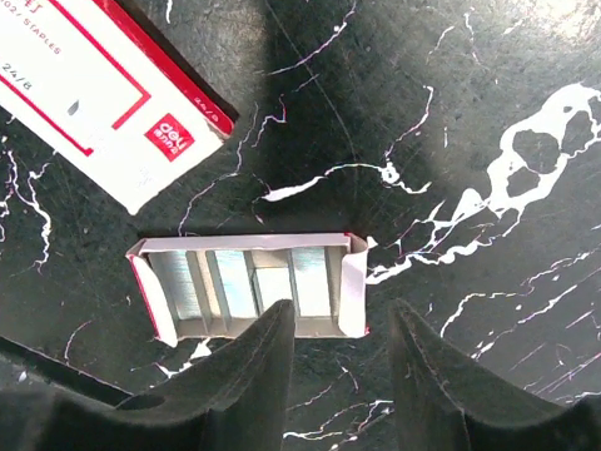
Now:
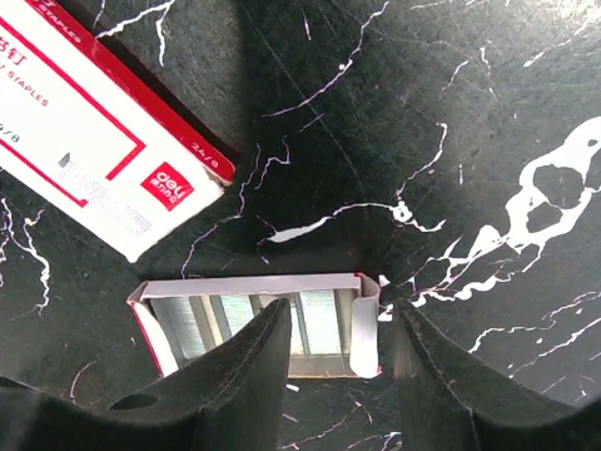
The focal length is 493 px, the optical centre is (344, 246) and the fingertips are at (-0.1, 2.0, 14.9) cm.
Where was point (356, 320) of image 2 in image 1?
[345, 279]
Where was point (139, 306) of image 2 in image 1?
[138, 260]
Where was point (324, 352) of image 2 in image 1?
[314, 314]
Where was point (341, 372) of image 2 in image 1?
[329, 333]
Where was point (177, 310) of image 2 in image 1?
[173, 267]
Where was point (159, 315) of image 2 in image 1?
[157, 271]
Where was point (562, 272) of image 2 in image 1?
[540, 237]
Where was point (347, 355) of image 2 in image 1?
[336, 317]
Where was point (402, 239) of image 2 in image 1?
[390, 201]
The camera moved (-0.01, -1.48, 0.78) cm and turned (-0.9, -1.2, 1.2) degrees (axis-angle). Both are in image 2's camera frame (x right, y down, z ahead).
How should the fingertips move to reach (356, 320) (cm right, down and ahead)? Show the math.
Same point in image 1: (345, 279)
Lens distortion: small
Corrected for the turn = (345, 279) rotated by (0.9, 1.2, -1.2) degrees = (356, 271)
Shift in y = 271 - 320 = -49 px
Pixels from centre = 271 - 246 = 25 px
Depth = (focal length * move down - pixels from centre * move ahead) / shift = (493 * (-1.48) - 25 * 0.78) / (-49) = (-729.64 - 19.5) / (-49) = -749.14 / (-49) = 15.3 cm
Right of the camera = (x - centre x) * depth / focal length = (356 - 344) * 15.3 / 493 = 0.4 cm
Down from the camera = (y - centre y) * depth / focal length = (320 - 246) * 15.3 / 493 = 2.3 cm
From the fingertips = (right, down, depth) - fingertips = (0.4, 2.3, 15.3) - (-0.1, 2.0, 14.9) = (0.5, 0.3, 0.4) cm
Between the fingers? yes
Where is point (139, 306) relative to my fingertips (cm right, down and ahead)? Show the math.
Same point in image 1: (138, 260)
Lens distortion: small
Corrected for the turn = (138, 260) rotated by (0.9, 1.2, -1.2) degrees = (150, 256)
Shift in y = 256 - 306 = -50 px
Pixels from centre = 256 - 246 = 10 px
Depth = (focal length * move down - pixels from centre * move ahead) / shift = (493 * (-1.48) - 10 * 0.78) / (-50) = (-729.64 - 7.8) / (-50) = -737.44 / (-50) = 14.7 cm
Right of the camera = (x - centre x) * depth / focal length = (139 - 344) * 14.7 / 493 = -6.1 cm
Down from the camera = (y - centre y) * depth / focal length = (306 - 246) * 14.7 / 493 = 1.8 cm
From the fingertips = (right, down, depth) - fingertips = (-6.1, 1.8, 14.7) - (-0.1, 2.0, 14.9) = (-6.0, -0.2, -0.2) cm
Between the fingers? no
